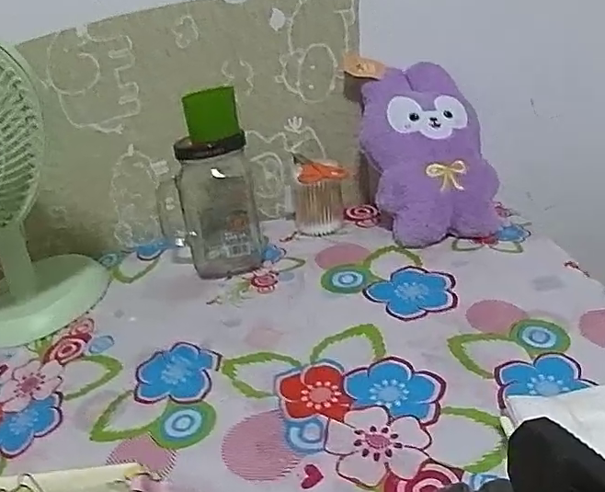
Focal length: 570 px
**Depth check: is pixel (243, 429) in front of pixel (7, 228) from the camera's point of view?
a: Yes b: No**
a: Yes

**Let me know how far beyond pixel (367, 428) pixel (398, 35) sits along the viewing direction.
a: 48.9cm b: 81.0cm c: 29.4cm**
c: 29.4cm

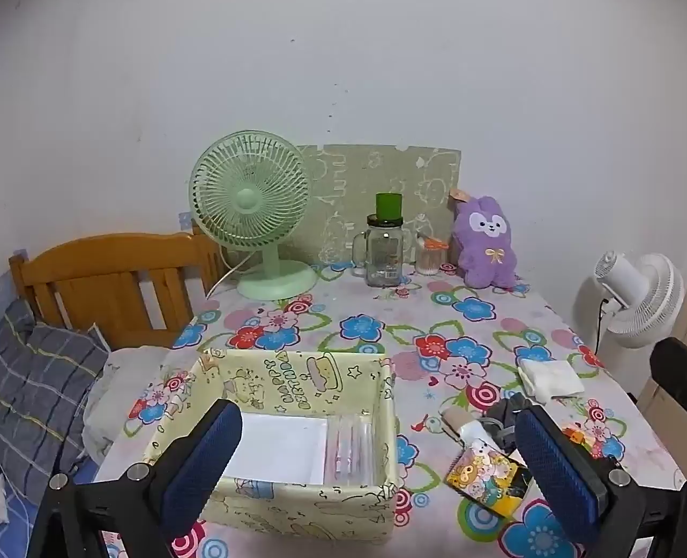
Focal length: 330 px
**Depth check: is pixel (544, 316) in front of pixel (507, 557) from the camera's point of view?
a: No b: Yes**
a: No

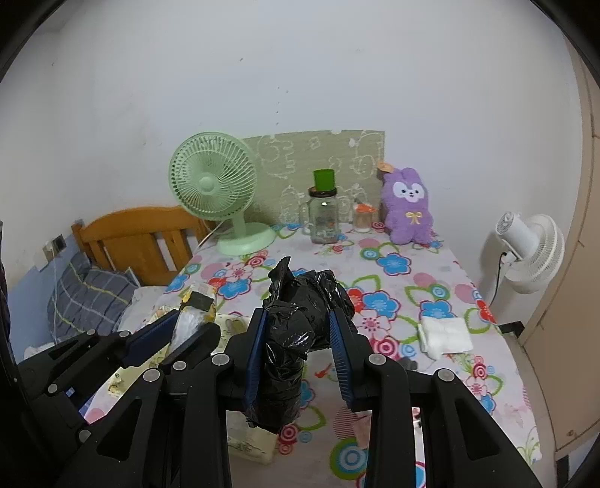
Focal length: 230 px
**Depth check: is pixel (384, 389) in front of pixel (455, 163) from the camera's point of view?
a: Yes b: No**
a: Yes

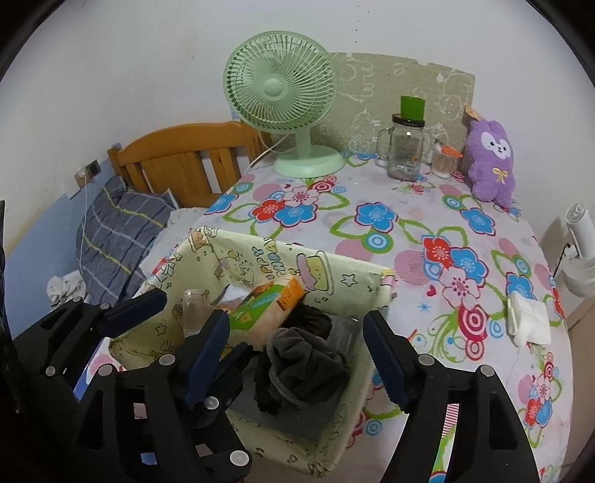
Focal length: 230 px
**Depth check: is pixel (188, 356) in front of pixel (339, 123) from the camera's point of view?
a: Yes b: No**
a: Yes

